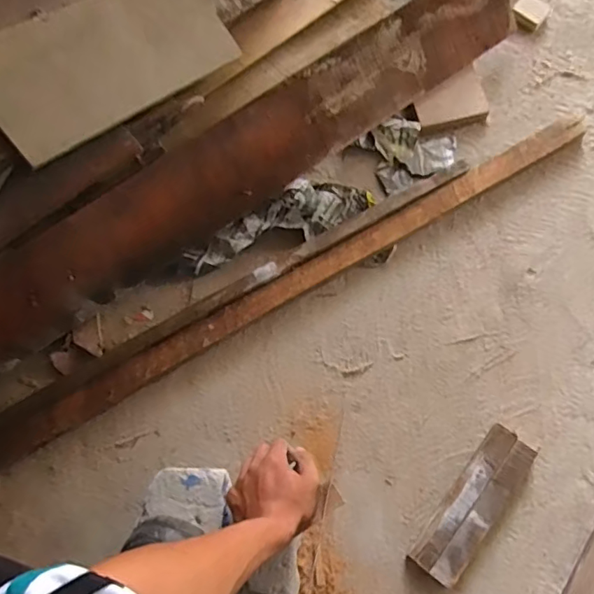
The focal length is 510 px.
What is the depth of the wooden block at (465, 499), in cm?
65.2
